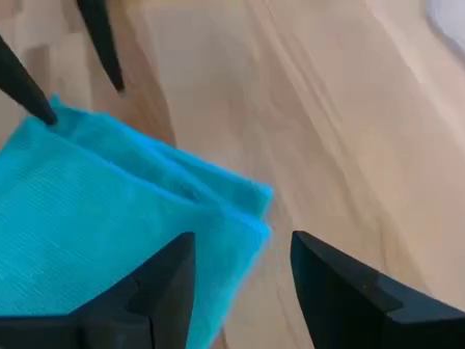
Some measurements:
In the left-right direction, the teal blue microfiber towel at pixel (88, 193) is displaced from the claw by 7.7 cm to the left.
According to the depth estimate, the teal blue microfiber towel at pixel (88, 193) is 17.9 cm from the camera.
